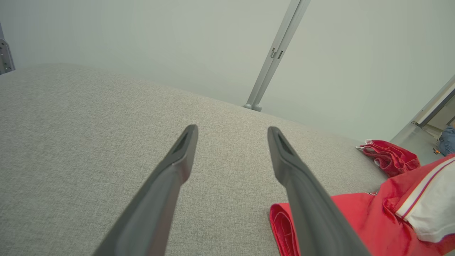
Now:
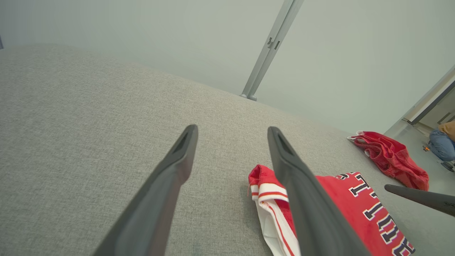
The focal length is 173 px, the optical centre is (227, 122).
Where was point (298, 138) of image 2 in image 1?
[306, 150]
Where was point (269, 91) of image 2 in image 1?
[274, 100]
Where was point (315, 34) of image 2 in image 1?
[317, 43]
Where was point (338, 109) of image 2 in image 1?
[344, 116]
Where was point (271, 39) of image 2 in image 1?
[274, 49]
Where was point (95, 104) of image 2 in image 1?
[104, 125]
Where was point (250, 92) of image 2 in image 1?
[254, 102]
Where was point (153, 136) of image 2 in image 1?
[162, 156]
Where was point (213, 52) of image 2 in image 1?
[216, 63]
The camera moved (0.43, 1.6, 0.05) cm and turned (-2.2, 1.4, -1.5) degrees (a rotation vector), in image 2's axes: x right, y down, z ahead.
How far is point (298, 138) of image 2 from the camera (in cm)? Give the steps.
Same point in image 1: (306, 150)
Lens distortion: small
With the camera's turn undone = (306, 150) rotated by (2.2, -1.4, 1.5) degrees = (300, 145)
Parallax in y = 145 - 138 = 7 px, too small to triangulate
Depth ≈ 37.5 cm
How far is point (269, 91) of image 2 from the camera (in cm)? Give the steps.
Same point in image 1: (274, 100)
Lens distortion: small
With the camera's turn undone = (274, 100) rotated by (2.2, -1.4, 1.5) degrees = (270, 95)
Parallax in y = 95 - 91 = 4 px, too small to triangulate
Depth ≈ 81.1 cm
